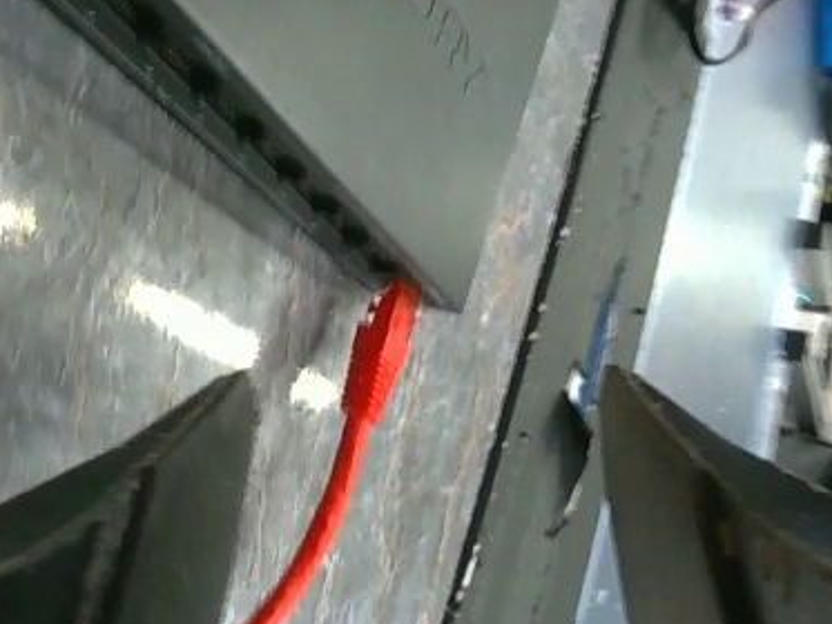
> Need depth of the red plastic plug at 384,335 from the camera. Round it.
Roughly 21 cm.
> In this image, is the red plastic plug at 384,335 narrower than 3 cm? Write 1 for yes and 0 for no.
1
> Along its longest axis, how long is the red plastic plug at 384,335? Round it.
Roughly 3 cm.
